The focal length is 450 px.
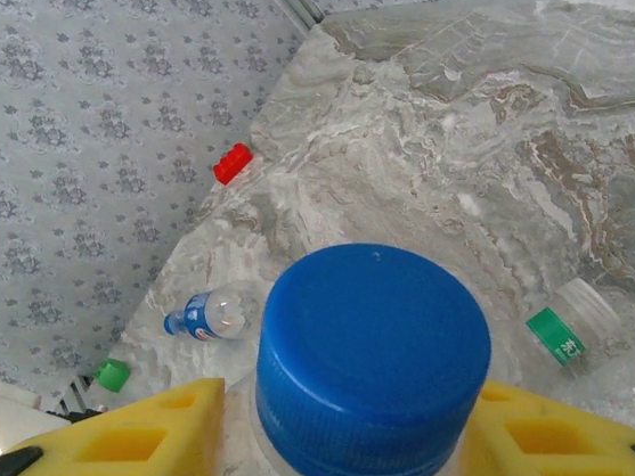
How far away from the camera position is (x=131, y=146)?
68.0 cm

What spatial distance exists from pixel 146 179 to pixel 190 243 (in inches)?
5.00

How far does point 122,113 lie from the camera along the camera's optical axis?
0.66 meters

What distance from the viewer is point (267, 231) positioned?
0.59 meters

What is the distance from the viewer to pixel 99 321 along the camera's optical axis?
2.371 ft

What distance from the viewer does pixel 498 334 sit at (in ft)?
1.15

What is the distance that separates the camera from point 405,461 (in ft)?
0.21

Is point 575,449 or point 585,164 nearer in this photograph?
point 575,449

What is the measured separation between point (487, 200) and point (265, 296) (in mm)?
274

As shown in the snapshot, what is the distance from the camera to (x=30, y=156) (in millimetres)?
601

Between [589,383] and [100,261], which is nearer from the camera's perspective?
[589,383]

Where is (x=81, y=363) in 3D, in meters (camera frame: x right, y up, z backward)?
(-0.378, -0.202, -0.723)

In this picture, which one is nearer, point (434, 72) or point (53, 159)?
point (434, 72)

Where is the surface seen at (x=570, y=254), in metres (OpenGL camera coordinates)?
(0.198, -0.013, -0.341)

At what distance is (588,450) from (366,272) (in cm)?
4.2

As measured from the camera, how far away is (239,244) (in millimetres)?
610

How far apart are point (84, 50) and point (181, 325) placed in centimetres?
39.8

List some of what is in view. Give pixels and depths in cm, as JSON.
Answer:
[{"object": "blue cap", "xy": [373, 357], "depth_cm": 6.5}]
